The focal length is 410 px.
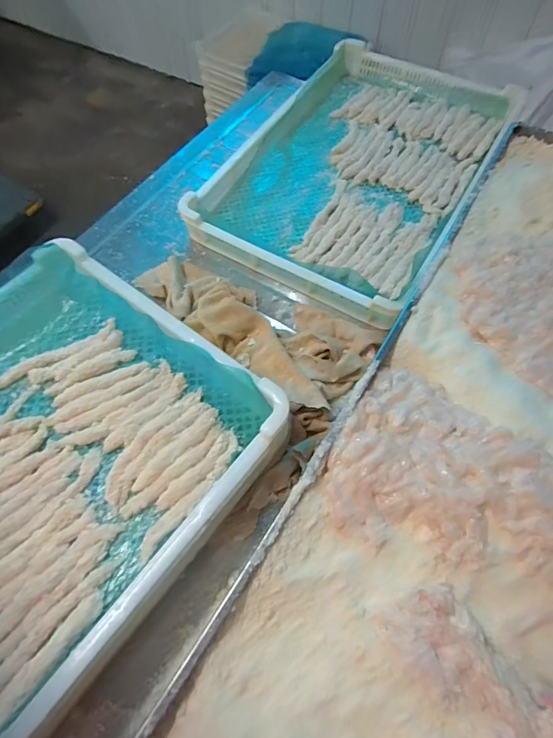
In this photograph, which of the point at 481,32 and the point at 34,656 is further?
the point at 481,32

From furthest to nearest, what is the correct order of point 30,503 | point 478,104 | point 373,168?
point 478,104
point 373,168
point 30,503

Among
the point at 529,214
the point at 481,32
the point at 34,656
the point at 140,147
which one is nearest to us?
the point at 34,656

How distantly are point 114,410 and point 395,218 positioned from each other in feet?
1.739

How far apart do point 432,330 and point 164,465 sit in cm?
36.3

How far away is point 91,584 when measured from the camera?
392 millimetres

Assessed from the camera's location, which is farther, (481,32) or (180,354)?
(481,32)

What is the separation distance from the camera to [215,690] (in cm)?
36.4

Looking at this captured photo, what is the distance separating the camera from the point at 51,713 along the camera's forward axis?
340 millimetres

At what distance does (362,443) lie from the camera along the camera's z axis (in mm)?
439

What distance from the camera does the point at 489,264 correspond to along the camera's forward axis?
55.6cm

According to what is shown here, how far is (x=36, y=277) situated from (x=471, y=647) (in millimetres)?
626

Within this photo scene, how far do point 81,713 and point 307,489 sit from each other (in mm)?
308

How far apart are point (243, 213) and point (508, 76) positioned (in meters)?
1.352

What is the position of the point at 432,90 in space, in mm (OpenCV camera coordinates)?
(322, -572, 852)

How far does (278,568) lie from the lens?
402mm

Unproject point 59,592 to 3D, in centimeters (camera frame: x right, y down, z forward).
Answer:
(-20.2, 20.8, 38.6)

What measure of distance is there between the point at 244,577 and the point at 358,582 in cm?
11.4

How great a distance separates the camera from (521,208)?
0.617m

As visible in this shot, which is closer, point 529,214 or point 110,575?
point 110,575

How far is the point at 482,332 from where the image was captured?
512mm

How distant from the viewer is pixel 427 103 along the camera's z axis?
831 millimetres

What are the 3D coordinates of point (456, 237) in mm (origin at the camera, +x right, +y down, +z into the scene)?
(257, -189, 592)
